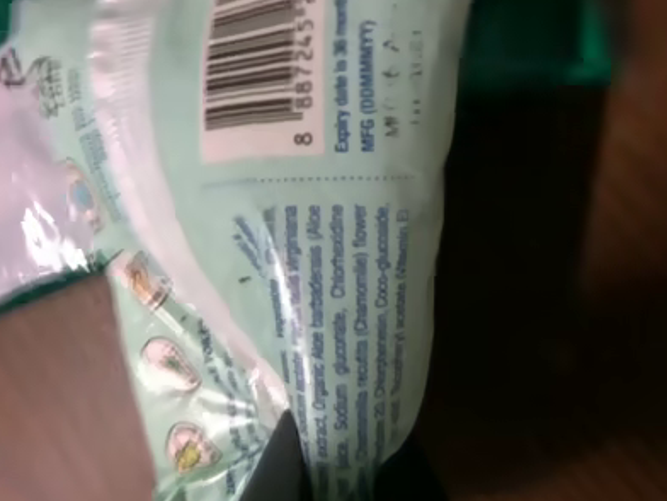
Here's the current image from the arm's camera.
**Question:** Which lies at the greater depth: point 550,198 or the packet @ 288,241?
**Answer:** point 550,198

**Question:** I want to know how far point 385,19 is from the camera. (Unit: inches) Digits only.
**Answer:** 2.6

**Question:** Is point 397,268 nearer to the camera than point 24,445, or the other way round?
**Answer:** point 397,268

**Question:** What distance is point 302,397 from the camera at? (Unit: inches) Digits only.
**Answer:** 2.8

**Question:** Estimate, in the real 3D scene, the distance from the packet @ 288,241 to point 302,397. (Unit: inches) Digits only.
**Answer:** 0.8

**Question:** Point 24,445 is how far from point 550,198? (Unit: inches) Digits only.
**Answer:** 6.0

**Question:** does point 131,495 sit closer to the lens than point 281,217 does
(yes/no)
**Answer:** no

